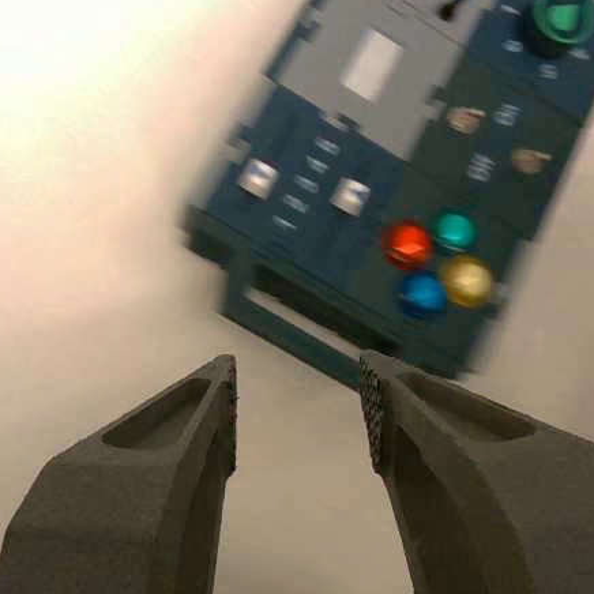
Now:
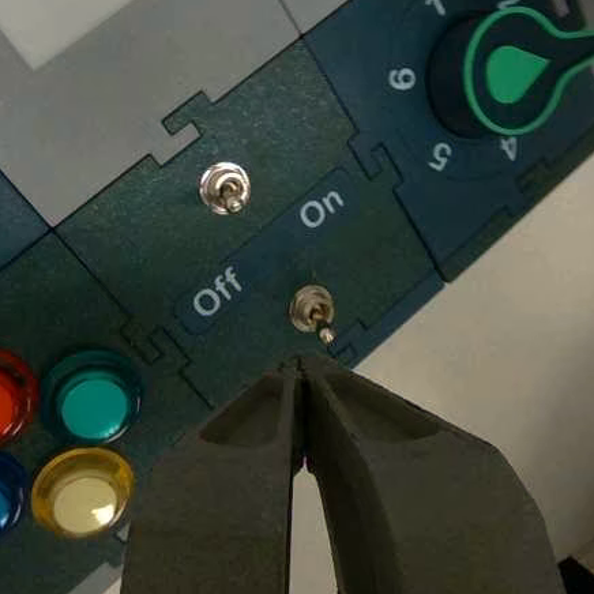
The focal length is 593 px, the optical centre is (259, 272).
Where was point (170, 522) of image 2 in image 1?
on the gripper
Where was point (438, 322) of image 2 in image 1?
[562, 264]
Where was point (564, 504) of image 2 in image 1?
out of view
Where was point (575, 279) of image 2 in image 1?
out of view
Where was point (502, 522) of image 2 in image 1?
on the gripper
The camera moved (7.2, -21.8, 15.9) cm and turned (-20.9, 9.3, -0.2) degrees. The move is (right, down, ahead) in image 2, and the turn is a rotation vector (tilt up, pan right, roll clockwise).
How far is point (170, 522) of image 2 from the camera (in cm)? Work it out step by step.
Same point in image 1: it moves with the camera, so can't triangulate
Depth by eye ≈ 7.0 cm
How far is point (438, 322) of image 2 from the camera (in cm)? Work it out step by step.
Same point in image 1: (562, 264)
Lens distortion: small
Without the rotation = (562, 264) rotated by (20.9, -9.3, 0.2) degrees = (465, 45)
Shift in y = 45 - 322 = -277 px
Pixels from centre = 45 - 272 = -227 px
Depth = (focal length × move down - pixels from centre × move ahead) / shift = (593 × (-21.8) - (-227) × 15.9) / (-277) = (-12927.4 - (-3609.3)) / (-277) = -9318.1 / (-277) = 33.6 cm
